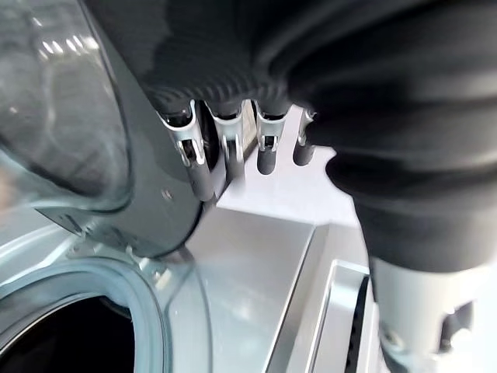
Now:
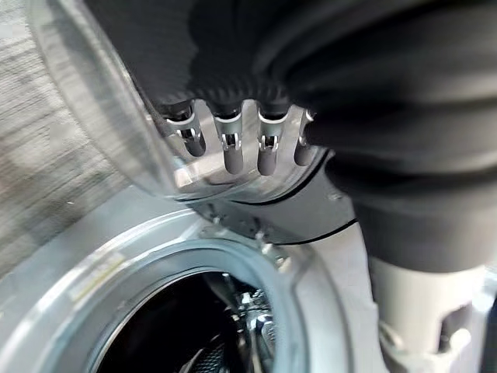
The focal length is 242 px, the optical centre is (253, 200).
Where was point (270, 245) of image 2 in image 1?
[146, 259]
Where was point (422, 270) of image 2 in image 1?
on the gripper
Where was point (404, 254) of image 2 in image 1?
on the gripper
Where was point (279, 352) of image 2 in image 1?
out of view
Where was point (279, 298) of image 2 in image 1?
[148, 324]
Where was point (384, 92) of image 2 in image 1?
on the gripper
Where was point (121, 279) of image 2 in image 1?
out of view
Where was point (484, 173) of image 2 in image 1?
on the gripper
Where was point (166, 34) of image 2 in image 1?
on the gripper
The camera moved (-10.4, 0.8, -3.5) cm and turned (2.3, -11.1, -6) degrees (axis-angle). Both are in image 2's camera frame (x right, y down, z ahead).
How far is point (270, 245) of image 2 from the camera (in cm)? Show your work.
In image 1: (146, 259)
Lens distortion: small
Without the rotation = (146, 259) rotated by (-2.3, 11.1, 6) degrees = (192, 257)
Parallax in x = 192 - 270 = -78 px
Pixels from centre = 192 - 253 = -61 px
Depth = (focal length * move right - pixels from centre * move ahead) / parallax = (242 * (-10.4) - (-61) * (-3.5)) / (-78) = (-2516.8 - 213.5) / (-78) = -2730.3 / (-78) = 35.0 cm
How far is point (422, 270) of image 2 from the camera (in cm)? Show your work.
In image 1: it moves with the camera, so can't triangulate
Depth ~ 7.0 cm
